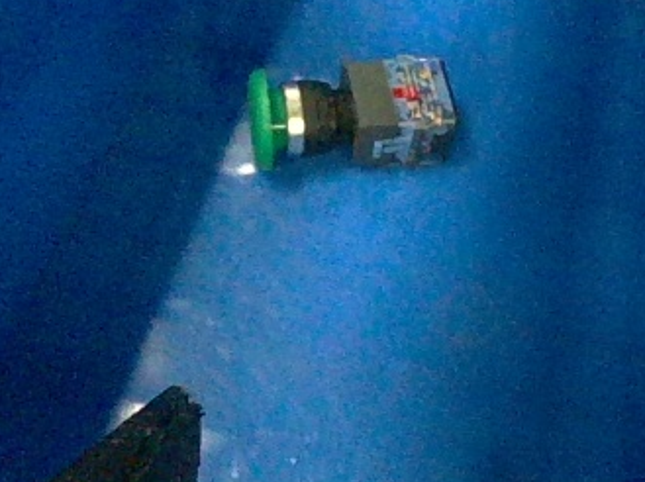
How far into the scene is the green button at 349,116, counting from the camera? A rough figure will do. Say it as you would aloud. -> Thirty-two centimetres
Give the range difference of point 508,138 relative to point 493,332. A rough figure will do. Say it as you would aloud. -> Five centimetres
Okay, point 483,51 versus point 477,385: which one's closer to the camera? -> Point 477,385
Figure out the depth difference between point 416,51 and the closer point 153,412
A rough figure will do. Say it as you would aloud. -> Twenty-seven centimetres
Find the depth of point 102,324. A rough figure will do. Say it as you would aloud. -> Thirty centimetres
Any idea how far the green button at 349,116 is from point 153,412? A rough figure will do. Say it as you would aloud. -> Twenty-four centimetres
